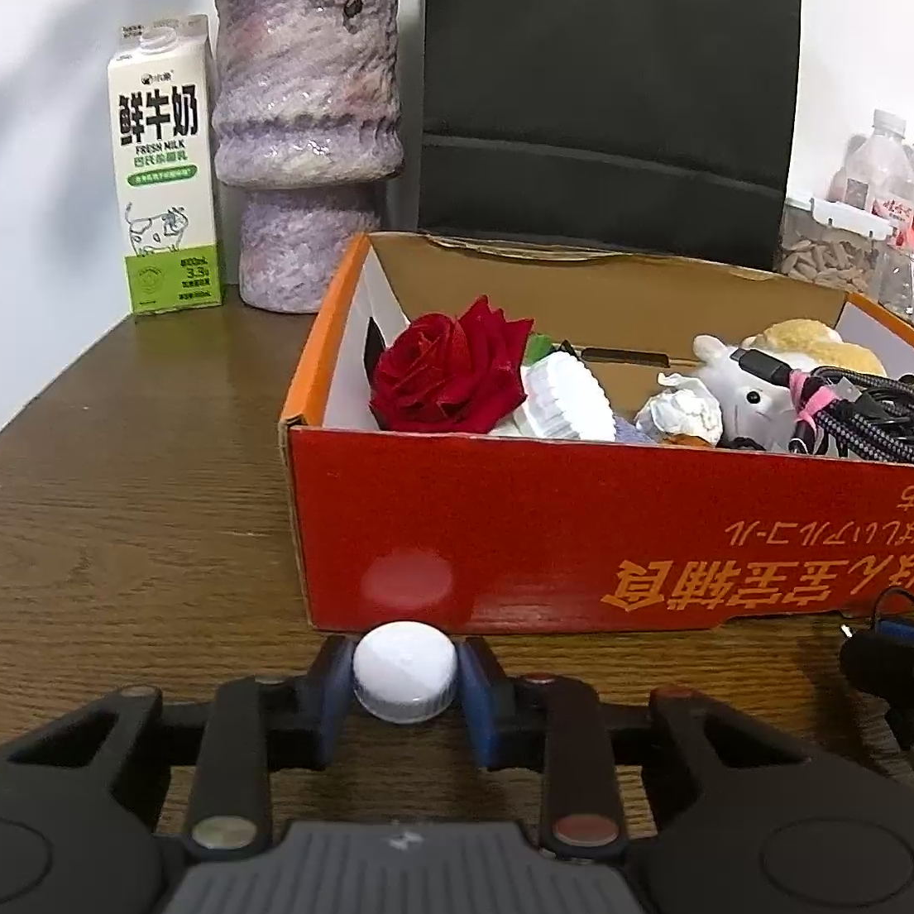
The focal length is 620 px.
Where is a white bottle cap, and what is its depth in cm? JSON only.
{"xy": [405, 687], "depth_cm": 14.9}
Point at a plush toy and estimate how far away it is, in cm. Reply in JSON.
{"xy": [757, 390], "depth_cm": 23.8}
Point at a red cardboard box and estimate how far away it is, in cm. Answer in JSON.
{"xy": [579, 526], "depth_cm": 15.3}
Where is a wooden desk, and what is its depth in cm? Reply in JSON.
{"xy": [83, 485], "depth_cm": 24.9}
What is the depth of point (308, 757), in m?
0.096
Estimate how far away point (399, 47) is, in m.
0.355
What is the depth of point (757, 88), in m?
0.289
